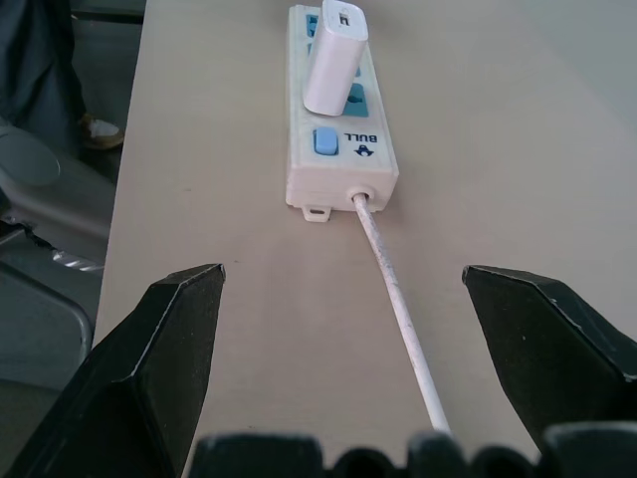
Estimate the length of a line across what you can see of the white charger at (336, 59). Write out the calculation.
Real size ≈ 2.6 cm
Edge pixels: (310, 53), (359, 64)
Size in the image = √((359 − 310)² + (64 − 53)²) = 50 px
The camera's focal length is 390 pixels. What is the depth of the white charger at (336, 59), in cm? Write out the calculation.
Depth = focal length × real size ÷ size in the image = 390 × 2.6 ÷ 50 = 20.3 cm
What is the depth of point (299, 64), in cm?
24.5
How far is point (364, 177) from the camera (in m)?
0.209
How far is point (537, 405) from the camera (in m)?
0.072
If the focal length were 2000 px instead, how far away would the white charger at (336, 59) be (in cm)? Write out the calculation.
Depth = focal length × real size ÷ size in the image = 2000 × 2.6 ÷ 50 = 104.0 cm
